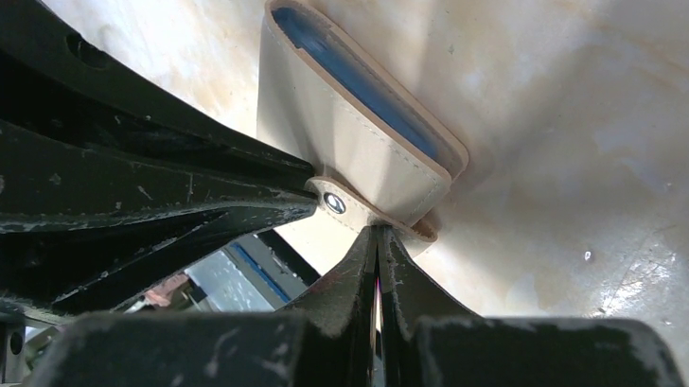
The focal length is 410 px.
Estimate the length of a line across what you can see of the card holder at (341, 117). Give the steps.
Real size ≈ 8.2 cm
Edges: (259, 82), (427, 242)
Size in pixels = √((427 - 259)² + (242 - 82)²) = 232 px
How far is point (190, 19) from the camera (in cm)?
19.4
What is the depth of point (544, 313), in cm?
13.0
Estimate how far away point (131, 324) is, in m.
0.033
